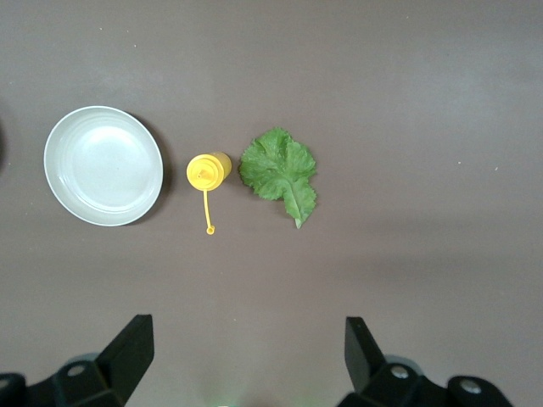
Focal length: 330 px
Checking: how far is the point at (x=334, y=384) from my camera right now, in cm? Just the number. 64.1
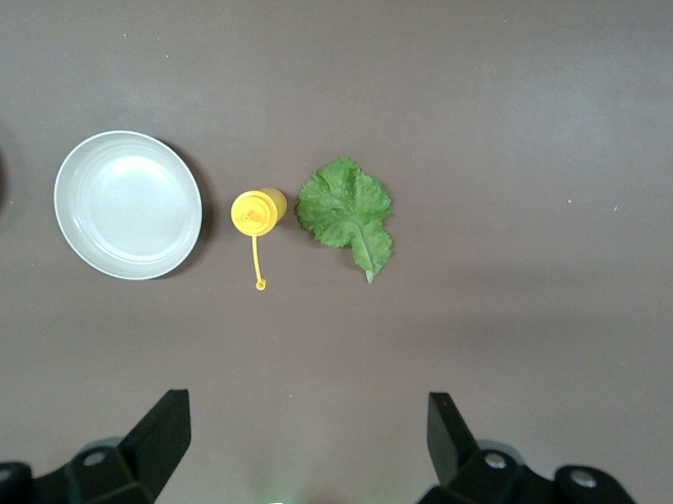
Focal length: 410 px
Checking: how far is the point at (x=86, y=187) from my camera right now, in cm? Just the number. 54.8
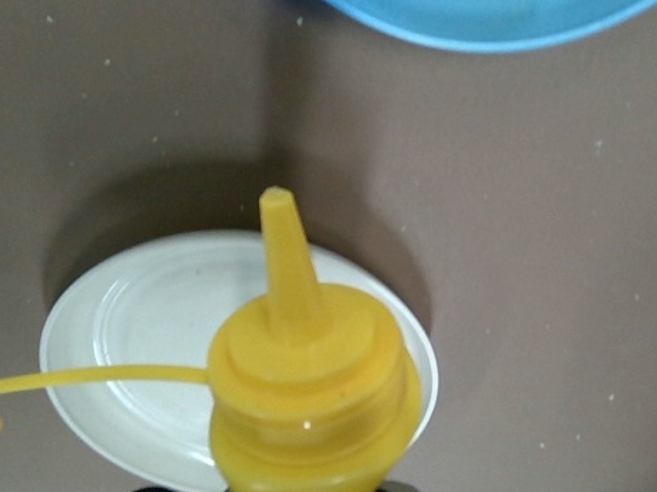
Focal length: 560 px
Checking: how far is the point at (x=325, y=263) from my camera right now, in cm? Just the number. 24.2
